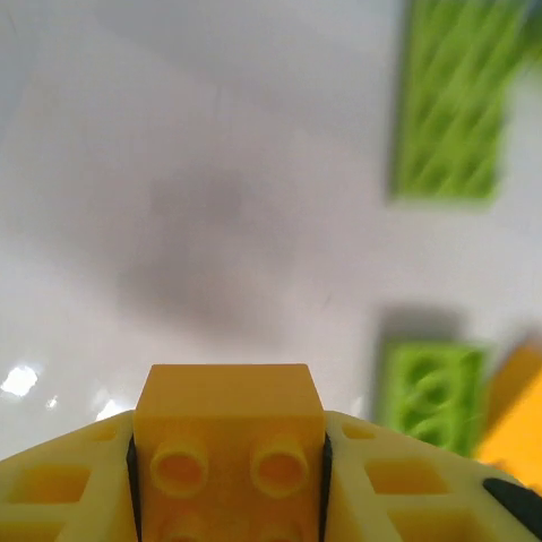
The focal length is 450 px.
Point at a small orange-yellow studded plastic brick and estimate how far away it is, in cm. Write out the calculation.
Pixel: (228, 412)
Endpoints: (137, 453), (321, 453)
Size in the image = 321 − 137 = 184 px
Actual size ≈ 3.1 cm
Depth = focal length × actual size ÷ size in the image = 450 × 3.1 ÷ 184 = 7.6 cm
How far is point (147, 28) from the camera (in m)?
0.133
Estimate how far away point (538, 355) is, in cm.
14.7
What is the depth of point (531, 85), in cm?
14.4
